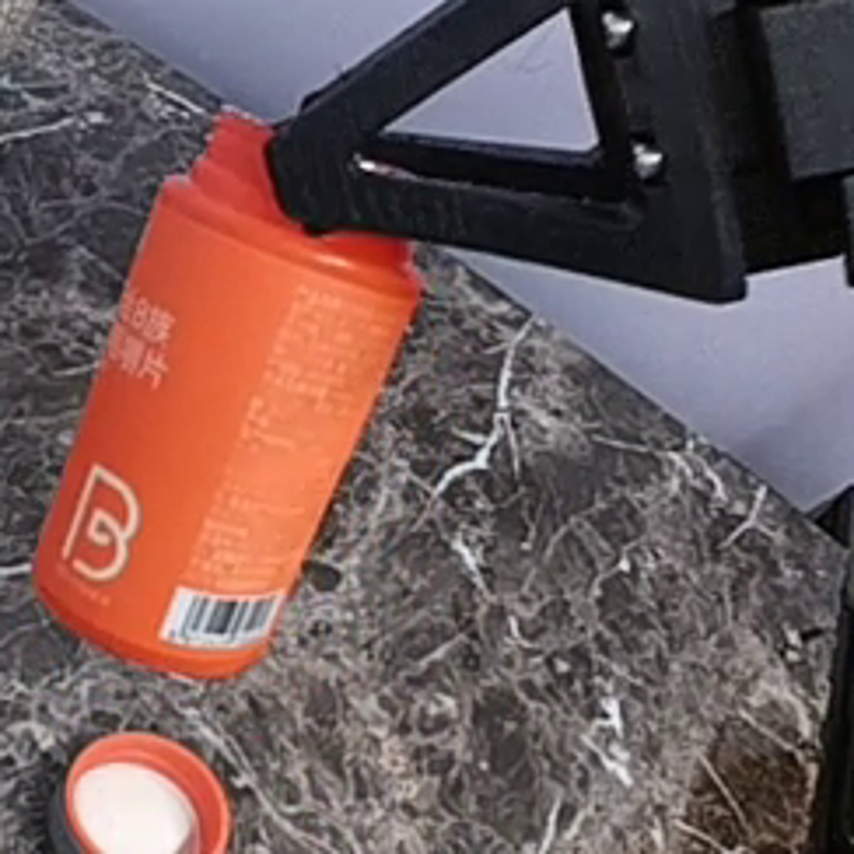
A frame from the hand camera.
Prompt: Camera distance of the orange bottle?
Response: I'd estimate 20.6 cm.

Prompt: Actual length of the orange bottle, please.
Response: around 8.7 cm

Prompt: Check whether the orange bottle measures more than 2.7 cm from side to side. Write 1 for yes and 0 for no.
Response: 1

